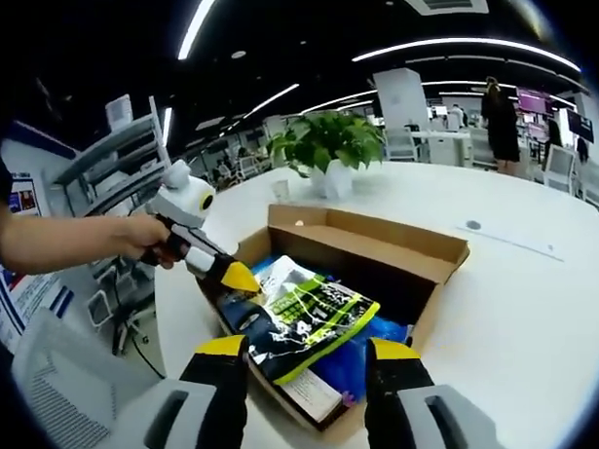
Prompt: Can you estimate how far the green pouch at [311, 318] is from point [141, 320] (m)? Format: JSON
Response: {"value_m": 2.224}

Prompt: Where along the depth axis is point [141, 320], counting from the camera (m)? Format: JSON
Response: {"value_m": 1.450}

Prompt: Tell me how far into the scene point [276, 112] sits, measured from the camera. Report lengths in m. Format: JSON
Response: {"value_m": 5.604}

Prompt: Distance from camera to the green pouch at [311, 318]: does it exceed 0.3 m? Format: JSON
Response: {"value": false}

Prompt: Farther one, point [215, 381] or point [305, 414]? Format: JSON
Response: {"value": "point [305, 414]"}

